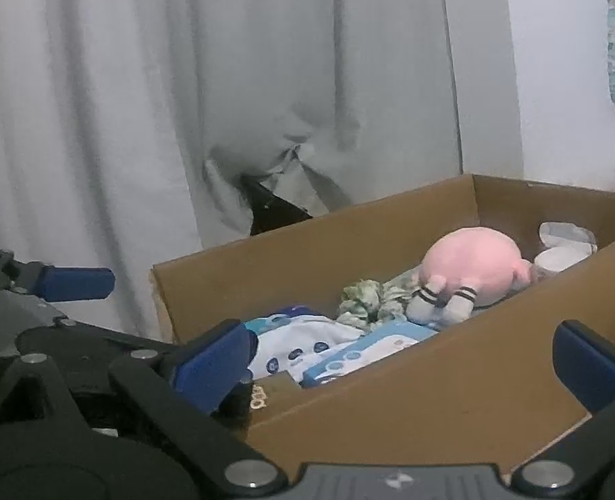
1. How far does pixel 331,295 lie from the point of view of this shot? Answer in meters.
0.508 meters
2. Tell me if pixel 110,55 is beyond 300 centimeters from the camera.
no
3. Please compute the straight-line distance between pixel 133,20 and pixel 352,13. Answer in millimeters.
652 millimeters
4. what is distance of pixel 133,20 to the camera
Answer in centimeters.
112.5 centimeters
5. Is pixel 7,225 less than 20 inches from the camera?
no
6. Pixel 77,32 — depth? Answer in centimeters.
107.8 centimeters
